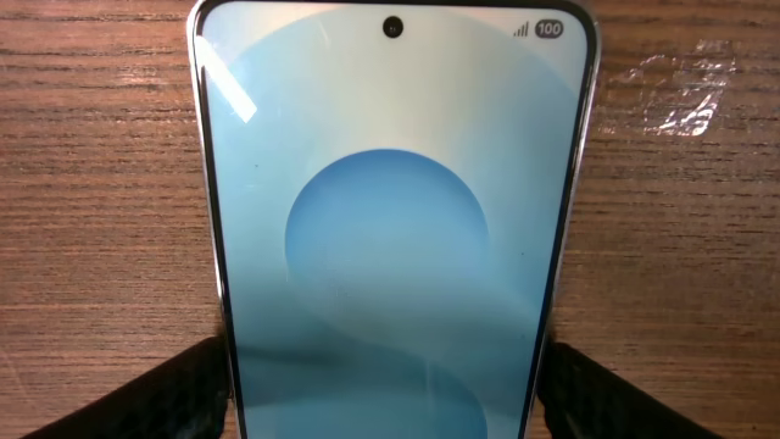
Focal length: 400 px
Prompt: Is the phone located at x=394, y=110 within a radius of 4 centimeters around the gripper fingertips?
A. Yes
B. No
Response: B. No

